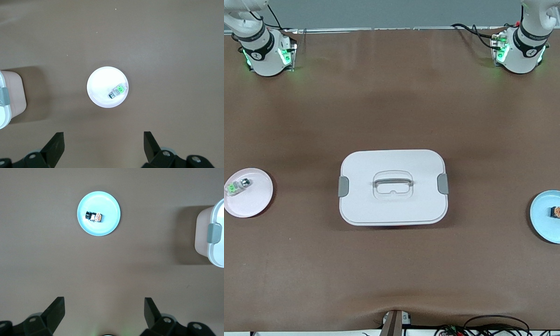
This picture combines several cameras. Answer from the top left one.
depth of the pale pink plate at pixel <99, 88>
Measure in centimetres. Tell me briefly. -> Depth: 61.2 cm.
Check whether the pale pink plate at pixel <99, 88> measures more than 30 cm from side to side. -> Nope.
